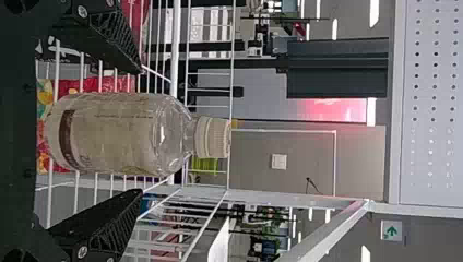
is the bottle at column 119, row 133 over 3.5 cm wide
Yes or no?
yes
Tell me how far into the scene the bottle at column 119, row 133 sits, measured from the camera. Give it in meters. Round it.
approx. 0.15 m
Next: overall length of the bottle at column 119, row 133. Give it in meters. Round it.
approx. 0.13 m
